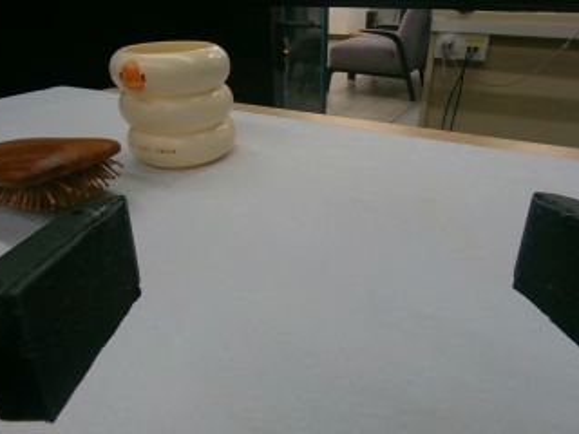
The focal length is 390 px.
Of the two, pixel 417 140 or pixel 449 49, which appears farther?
pixel 449 49

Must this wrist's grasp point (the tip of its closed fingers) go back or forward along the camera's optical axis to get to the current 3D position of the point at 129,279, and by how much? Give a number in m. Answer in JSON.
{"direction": "back", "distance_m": 0.022}

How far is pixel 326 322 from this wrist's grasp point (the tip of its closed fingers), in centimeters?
9.5

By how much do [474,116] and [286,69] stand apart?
792 millimetres

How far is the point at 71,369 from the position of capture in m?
0.070

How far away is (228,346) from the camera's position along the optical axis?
7.24 inches

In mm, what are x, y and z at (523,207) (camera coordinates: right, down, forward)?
(174, -7, 287)

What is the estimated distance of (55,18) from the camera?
125.7 cm

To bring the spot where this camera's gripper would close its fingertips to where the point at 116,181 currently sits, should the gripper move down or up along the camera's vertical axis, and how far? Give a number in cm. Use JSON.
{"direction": "up", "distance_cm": 3.7}

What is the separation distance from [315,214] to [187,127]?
0.470 ft

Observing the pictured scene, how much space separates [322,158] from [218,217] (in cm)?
14.1

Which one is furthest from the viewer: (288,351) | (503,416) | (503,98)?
(503,98)

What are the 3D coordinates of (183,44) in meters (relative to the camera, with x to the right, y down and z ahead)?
(-0.102, -0.167, 0.381)

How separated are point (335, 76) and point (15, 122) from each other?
3.849 meters

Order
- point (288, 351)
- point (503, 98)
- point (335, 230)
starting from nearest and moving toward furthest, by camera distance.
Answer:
point (288, 351), point (335, 230), point (503, 98)

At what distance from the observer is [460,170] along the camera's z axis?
0.348 m

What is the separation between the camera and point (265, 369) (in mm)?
172

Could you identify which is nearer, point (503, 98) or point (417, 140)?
point (417, 140)

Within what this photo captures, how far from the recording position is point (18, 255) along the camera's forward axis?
0.218ft

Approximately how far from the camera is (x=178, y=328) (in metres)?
0.195

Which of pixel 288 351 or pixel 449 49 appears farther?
pixel 449 49

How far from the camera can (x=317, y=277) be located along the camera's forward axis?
226mm

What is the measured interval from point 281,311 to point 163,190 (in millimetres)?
175

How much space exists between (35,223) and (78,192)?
1.50 inches

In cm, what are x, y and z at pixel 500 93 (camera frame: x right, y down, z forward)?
(74.0, -43.5, 135.5)

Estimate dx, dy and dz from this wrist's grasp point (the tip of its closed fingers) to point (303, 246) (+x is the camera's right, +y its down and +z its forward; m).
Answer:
(-0.002, 0.013, 0.140)

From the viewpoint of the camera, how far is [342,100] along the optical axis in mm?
3363
